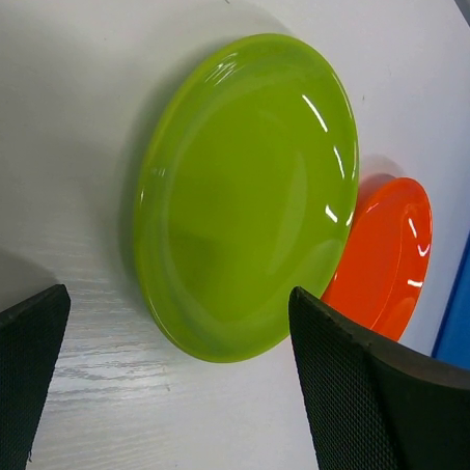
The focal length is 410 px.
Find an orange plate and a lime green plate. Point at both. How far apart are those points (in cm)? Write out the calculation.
Orange plate: at (375, 285), depth ≈ 31.0 cm
Lime green plate: at (248, 182), depth ≈ 19.1 cm
Gap across the image ≈ 12.8 cm
Depth gap = 31.0 − 19.1 = 11.9 cm
Distance = √(gap across the image² + depth gap²) = √(12.8² + 11.9²) = 17.5 cm
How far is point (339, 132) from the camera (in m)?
0.216
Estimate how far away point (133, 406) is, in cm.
18.4
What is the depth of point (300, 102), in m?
0.195
